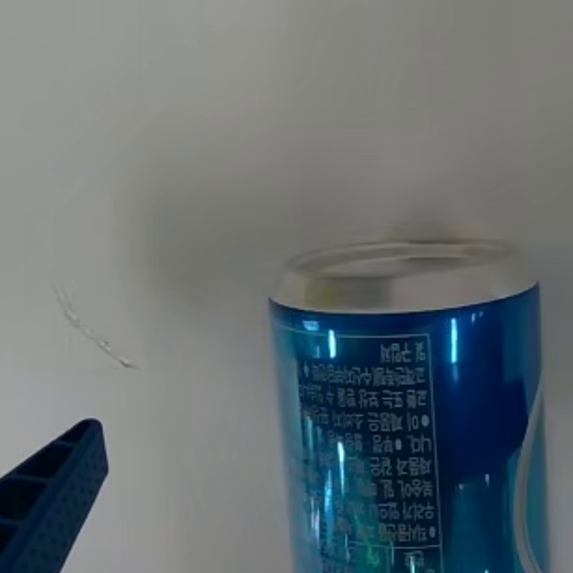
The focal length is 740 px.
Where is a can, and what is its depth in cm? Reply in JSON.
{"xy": [411, 521], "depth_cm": 12.3}
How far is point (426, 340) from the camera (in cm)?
12.0
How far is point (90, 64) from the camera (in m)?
0.18
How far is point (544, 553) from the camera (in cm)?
13.9
